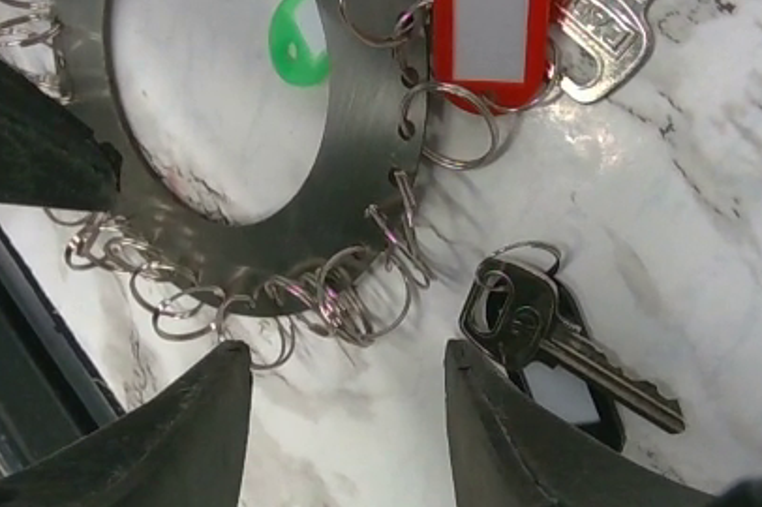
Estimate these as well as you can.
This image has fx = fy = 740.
Q1. How far in the gripper's pointing direction does the loose key @ (567, 346) lie beyond the fingertips (mm)?
A1. About 6 millimetres along the axis.

Q2. The loose key @ (567, 346) sideways from the fingers: how far (mm)?
A2. About 47 millimetres to the right, I think.

